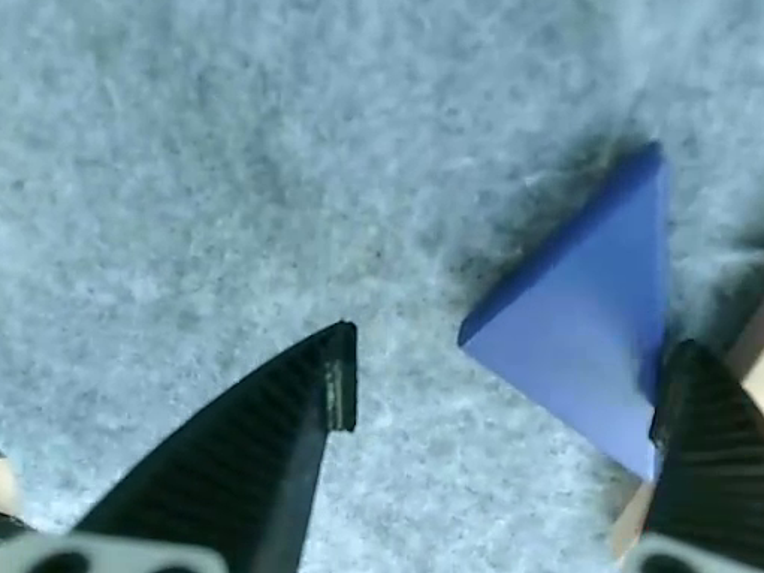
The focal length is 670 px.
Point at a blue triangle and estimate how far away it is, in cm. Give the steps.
Pixel: (570, 328)
Endpoints: (484, 299), (665, 312)
Size in the image = √((665 − 484)² + (312 − 299)²) = 181 px
True size ≈ 2.9 cm
Depth = focal length × true size ÷ size in the image = 670 × 2.9 ÷ 181 = 10.7 cm
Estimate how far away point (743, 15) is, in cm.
9.1
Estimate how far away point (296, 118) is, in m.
0.11
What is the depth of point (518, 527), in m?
0.15
